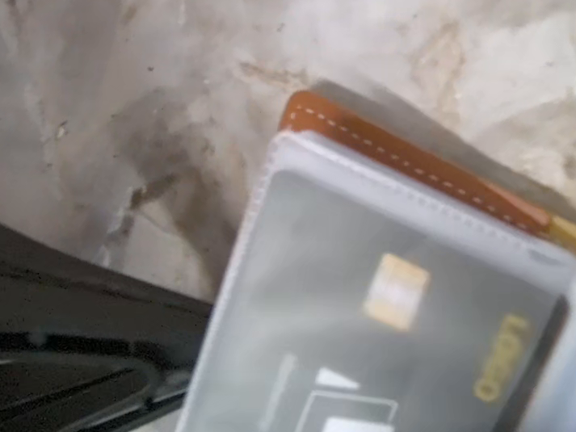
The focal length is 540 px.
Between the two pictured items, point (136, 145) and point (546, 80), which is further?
point (136, 145)

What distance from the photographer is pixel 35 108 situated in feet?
0.567

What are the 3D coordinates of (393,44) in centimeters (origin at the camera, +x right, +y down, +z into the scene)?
(2.1, -3.2, 10.6)

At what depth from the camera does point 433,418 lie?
0.297 ft

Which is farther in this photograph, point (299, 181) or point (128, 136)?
point (128, 136)

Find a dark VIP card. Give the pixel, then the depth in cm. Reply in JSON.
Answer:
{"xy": [342, 362], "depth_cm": 9.8}

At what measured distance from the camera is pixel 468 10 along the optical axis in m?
0.096

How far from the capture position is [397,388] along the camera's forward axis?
93mm

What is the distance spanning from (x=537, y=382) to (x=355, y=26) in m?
0.073

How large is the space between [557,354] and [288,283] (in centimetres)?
4.8

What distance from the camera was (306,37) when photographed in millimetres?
118

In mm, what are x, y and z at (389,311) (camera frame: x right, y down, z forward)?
(18, 15, 93)

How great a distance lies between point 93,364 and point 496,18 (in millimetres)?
94

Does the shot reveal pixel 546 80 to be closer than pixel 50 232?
Yes

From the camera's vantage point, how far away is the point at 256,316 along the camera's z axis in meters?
0.105

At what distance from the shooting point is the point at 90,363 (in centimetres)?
11.2

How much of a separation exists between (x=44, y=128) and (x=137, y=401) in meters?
0.084

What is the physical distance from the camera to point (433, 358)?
0.090 meters
